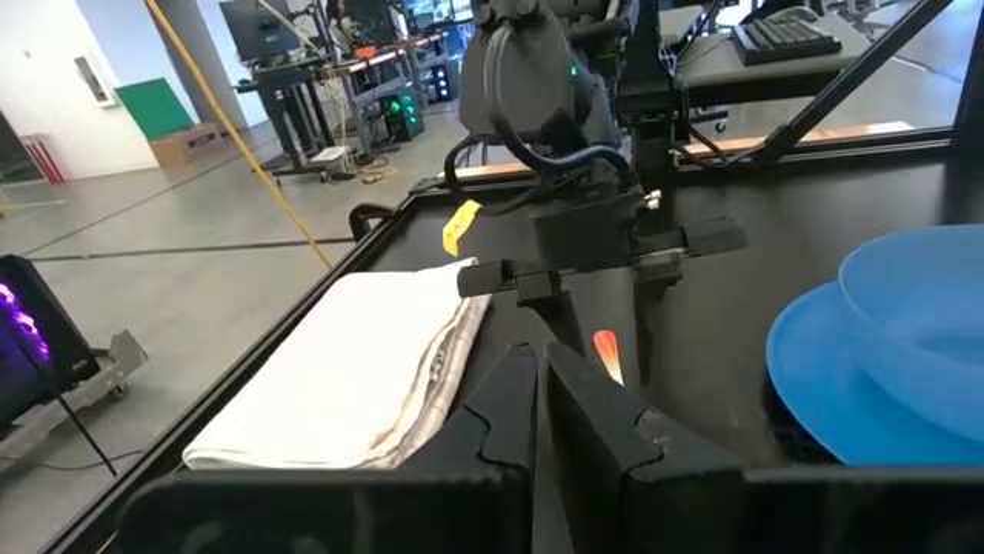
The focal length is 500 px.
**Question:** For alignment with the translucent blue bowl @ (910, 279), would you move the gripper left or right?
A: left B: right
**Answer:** B

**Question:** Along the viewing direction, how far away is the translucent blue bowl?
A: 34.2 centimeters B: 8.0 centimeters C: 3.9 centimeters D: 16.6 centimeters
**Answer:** A

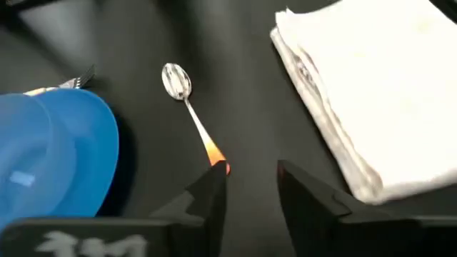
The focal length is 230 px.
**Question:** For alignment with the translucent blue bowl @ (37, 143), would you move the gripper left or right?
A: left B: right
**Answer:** A

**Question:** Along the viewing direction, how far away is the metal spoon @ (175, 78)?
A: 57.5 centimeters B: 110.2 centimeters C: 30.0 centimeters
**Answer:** C

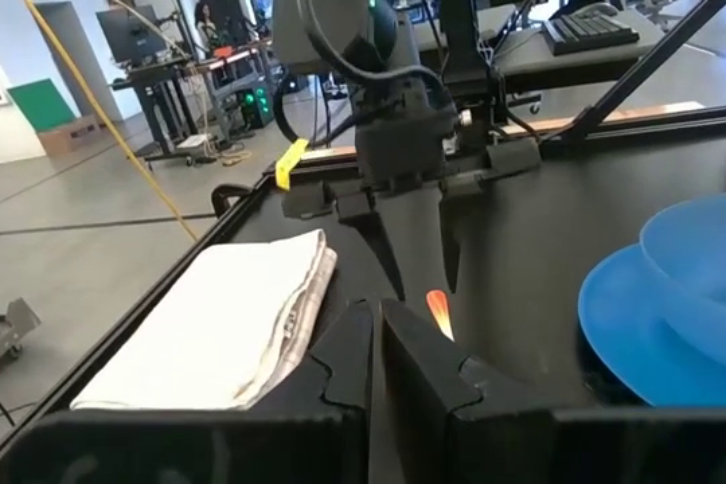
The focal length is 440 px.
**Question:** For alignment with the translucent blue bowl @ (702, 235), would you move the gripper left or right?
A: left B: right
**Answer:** B

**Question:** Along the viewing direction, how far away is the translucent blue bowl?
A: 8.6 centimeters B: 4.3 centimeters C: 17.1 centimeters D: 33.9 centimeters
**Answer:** D

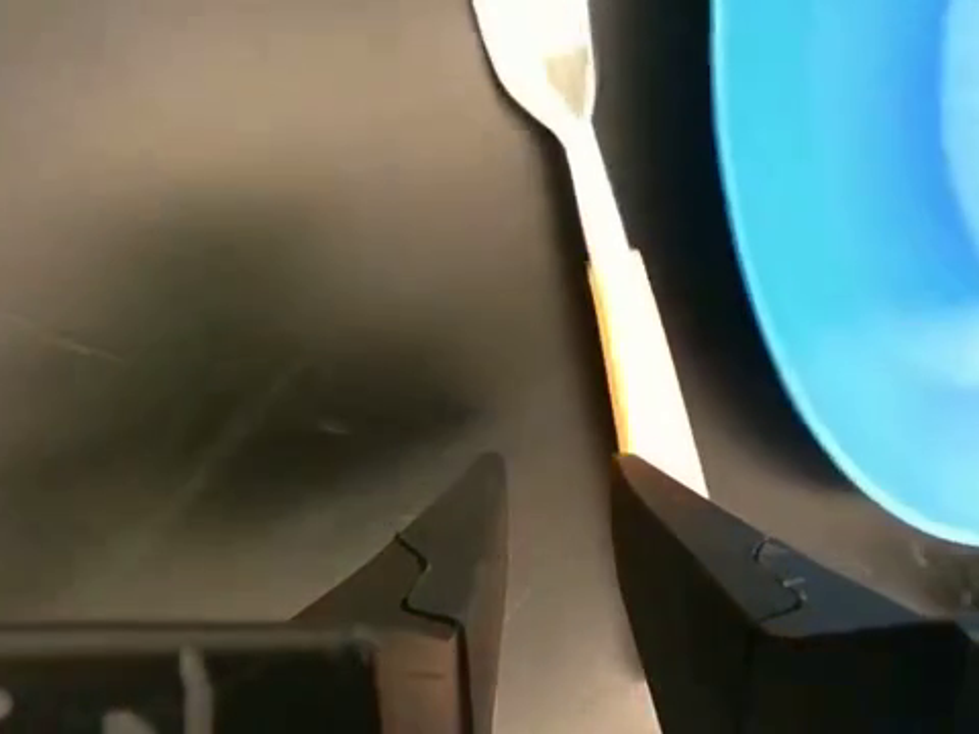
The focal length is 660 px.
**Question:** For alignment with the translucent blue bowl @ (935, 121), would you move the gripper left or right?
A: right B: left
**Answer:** A

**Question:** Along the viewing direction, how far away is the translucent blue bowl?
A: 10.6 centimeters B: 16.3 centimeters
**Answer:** B

